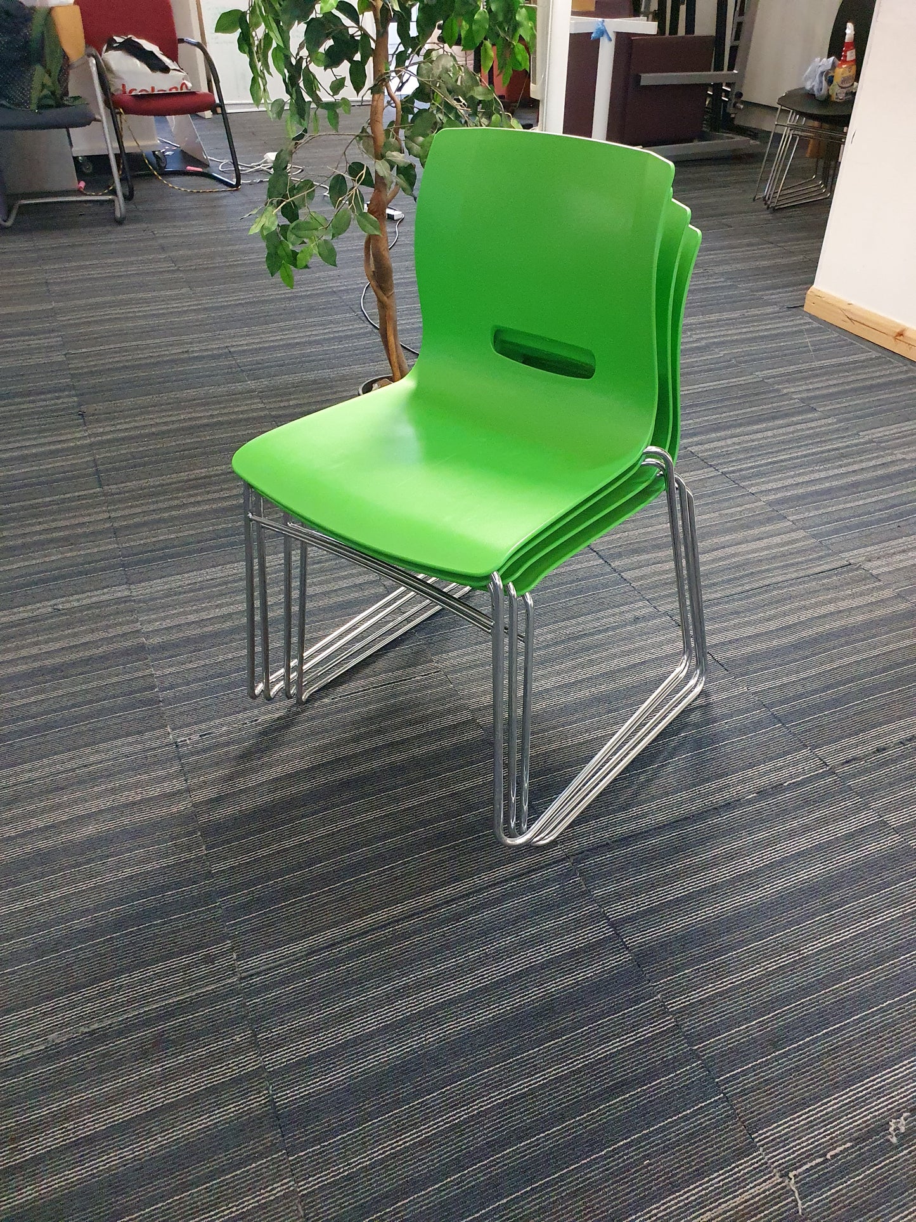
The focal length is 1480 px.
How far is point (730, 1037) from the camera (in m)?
1.691
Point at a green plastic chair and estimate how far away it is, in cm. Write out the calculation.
Pixel: (501, 432)
Edges: (496, 832), (589, 143)
Size in pixels = sqrt((589 - 496)^2 + (832 - 143)^2) = 695 px
Physical size ≈ 86.3 cm
Distance from the camera = focal length * physical size / size in pixels = 1480 * 86.3 / 695 = 183.8 cm
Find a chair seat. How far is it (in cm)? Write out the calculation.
Pixel: (423, 481)
Edges: (232, 462), (628, 469)
Size in pixels = sqrt((628 - 232)^2 + (469 - 462)^2) = 396 px
Physical size ≈ 48.1 cm
Distance from the camera = focal length * physical size / size in pixels = 1480 * 48.1 / 396 = 179.8 cm
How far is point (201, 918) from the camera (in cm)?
181.9
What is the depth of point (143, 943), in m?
1.794
